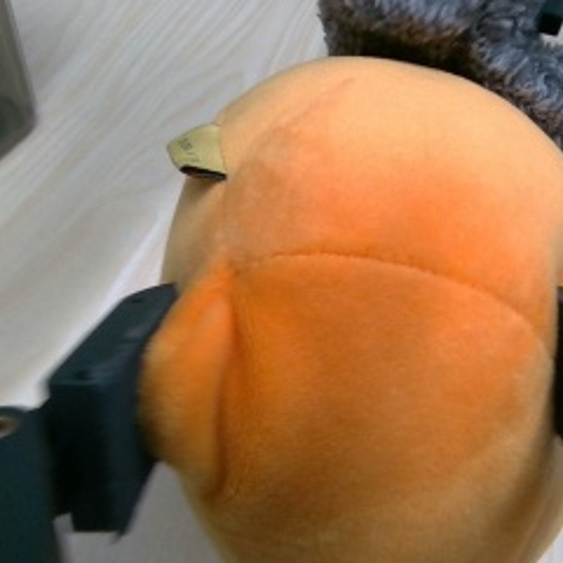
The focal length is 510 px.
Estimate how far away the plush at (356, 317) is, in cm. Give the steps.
Actual span ≈ 6.1 cm
Opposite edges: (179, 293), (551, 344)
Span in the image = √((551 - 179)² + (344 - 293)²) = 375 px
Distance = focal length × actual span / span in the image = 510 × 6.1 / 375 = 8.3 cm
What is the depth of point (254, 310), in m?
0.076
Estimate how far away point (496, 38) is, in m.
0.123
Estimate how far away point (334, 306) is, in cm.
7.4
